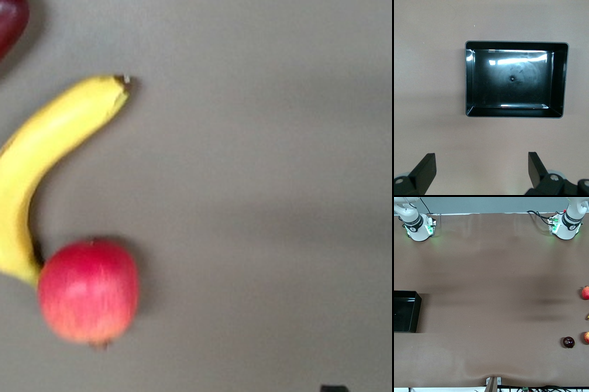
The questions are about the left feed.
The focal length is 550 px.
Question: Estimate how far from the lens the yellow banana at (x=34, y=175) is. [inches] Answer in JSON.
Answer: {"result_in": 16.1}

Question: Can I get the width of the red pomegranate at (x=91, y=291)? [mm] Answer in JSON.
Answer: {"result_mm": 76}

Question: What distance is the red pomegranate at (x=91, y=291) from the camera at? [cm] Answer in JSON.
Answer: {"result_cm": 39.8}

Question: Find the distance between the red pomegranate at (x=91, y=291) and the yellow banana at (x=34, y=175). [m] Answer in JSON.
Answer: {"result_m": 0.096}

